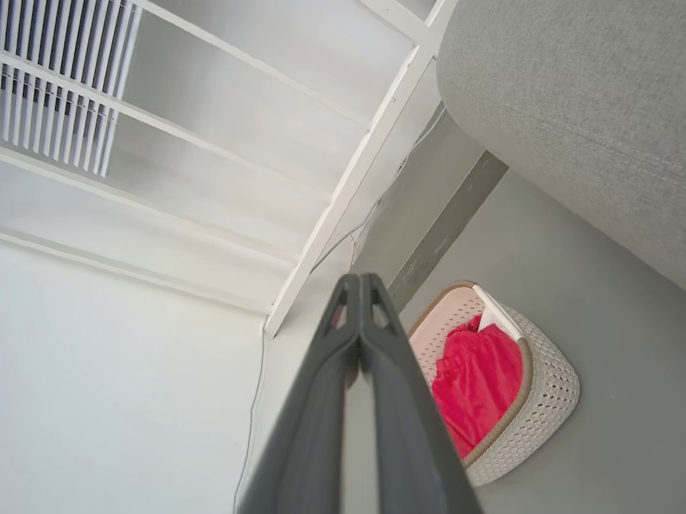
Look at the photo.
> What is the true 3D distance from the laundry basket at (x=544, y=399) to the surface at (x=588, y=76)?
About 33.5 centimeters.
> The surface at (x=341, y=163) to the surface at (x=682, y=410), how far?
They're about 88.7 centimeters apart.
> How far are the surface at (x=103, y=38) and the surface at (x=163, y=410) from each other?
approx 85.1 centimeters
> What distance is the laundry basket at (x=544, y=399) from the camera at?
About 38.6 centimeters.
> Let me know the depth of the surface at (x=163, y=410).
It's 90.6 centimeters away.
> Tell me the distance from the viewpoint to the surface at (x=588, y=76).
Roughly 20.2 centimeters from the viewpoint.
> Does the gap between the lens and the surface at (x=682, y=410) exceed 60 centimeters?
No
> What is the distance between the camera and the surface at (x=341, y=163)?
About 103.2 centimeters.
